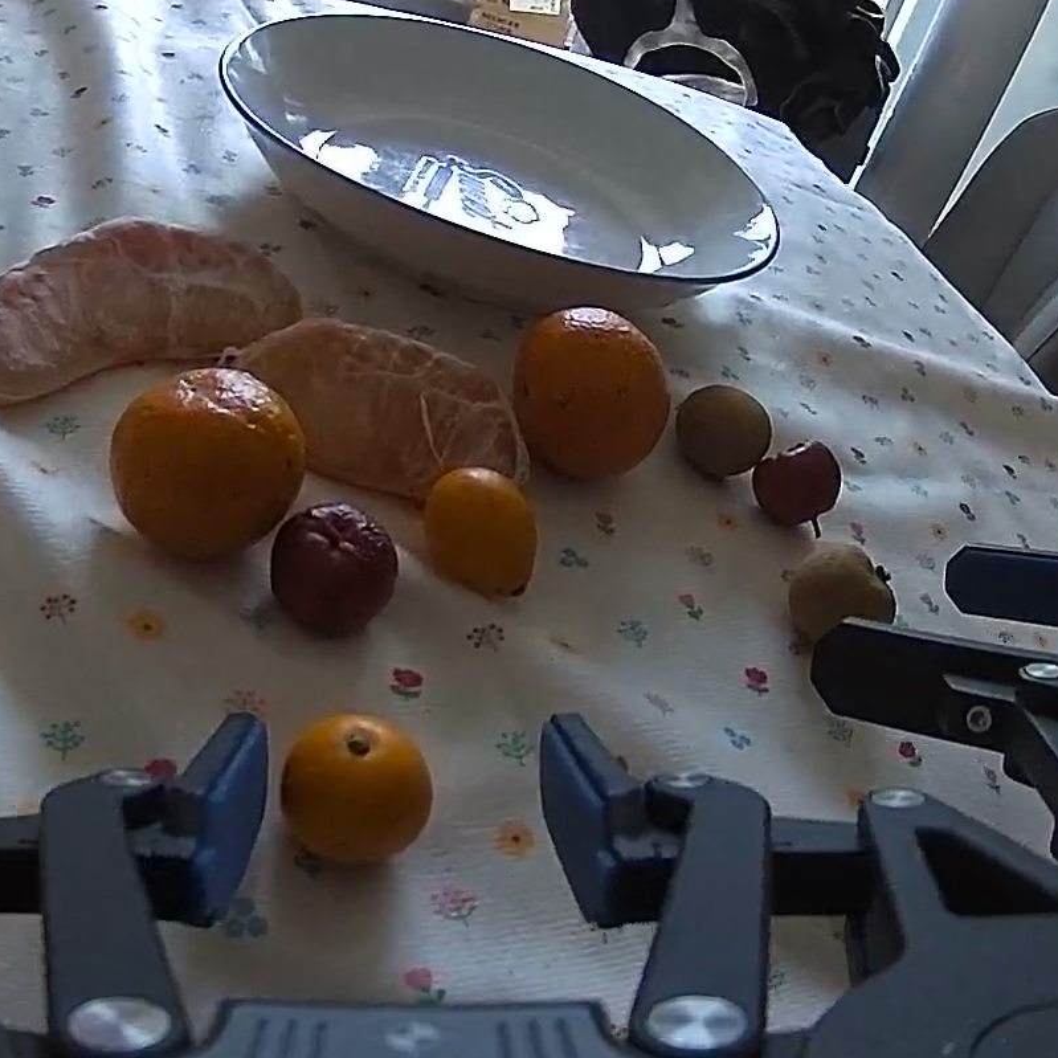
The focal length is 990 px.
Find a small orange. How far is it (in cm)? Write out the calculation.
Position in the image: (209, 446)
Edge pixels: (120, 506), (295, 418)
Size in pixels = √((295 − 120)² + (506 − 418)²) = 196 px
True size ≈ 3.9 cm
Depth = focal length × true size / size in pixels = 990 × 3.9 / 196 = 19.7 cm
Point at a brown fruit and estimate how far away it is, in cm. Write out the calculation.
Position in the image: (335, 566)
Edge pixels: (286, 522), (377, 613)
Size in pixels = √((377 − 286)² + (613 − 522)²) = 129 px
True size ≈ 2.5 cm
Depth = focal length × true size / size in pixels = 990 × 2.5 / 129 = 19.2 cm
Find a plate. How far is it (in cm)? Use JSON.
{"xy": [503, 171], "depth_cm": 37.7}
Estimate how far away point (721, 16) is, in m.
1.137
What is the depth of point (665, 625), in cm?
22.6
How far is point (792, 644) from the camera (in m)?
0.233
